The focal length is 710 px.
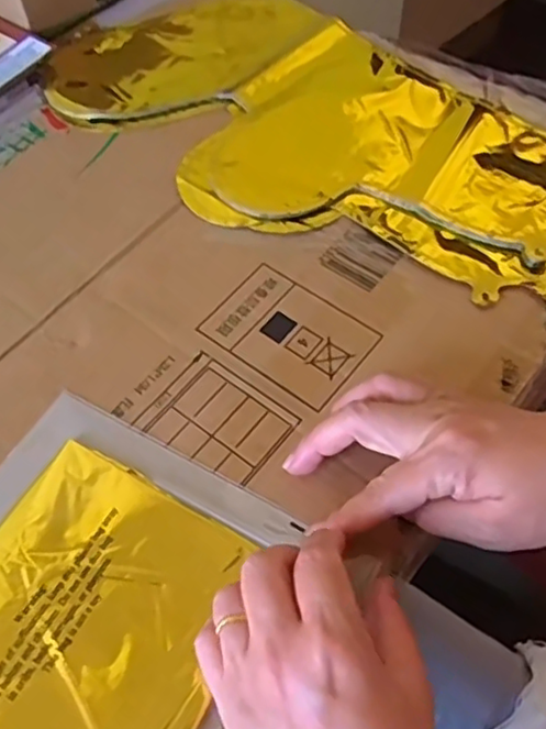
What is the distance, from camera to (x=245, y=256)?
45.2 centimetres

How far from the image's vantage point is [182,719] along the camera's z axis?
30.9 centimetres

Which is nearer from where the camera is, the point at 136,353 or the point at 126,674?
the point at 126,674

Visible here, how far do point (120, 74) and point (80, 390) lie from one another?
0.982 ft

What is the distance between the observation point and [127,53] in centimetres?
59.0

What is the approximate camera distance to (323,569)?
0.938 feet

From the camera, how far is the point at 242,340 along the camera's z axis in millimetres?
420

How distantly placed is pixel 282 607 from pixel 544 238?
0.962ft

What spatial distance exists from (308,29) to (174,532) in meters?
0.431

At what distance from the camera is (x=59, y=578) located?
0.333 metres

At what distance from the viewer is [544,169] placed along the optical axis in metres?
0.483

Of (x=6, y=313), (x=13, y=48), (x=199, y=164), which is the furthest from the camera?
(x=13, y=48)

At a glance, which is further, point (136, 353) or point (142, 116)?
point (142, 116)

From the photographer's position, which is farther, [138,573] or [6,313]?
[6,313]

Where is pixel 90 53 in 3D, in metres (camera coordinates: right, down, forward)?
(-0.153, -0.260, 0.595)

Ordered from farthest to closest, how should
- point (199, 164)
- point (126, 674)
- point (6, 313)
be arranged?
point (199, 164) > point (6, 313) > point (126, 674)

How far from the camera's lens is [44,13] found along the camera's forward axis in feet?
1.944

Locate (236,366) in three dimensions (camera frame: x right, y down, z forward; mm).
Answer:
(-21, 1, 409)

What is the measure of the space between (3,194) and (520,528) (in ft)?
1.288

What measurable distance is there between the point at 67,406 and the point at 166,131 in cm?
23.8

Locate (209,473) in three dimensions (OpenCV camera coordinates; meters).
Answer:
(-0.034, 0.057, 0.371)

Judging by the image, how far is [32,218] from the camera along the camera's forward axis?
1.542ft

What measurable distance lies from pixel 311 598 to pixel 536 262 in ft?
0.890
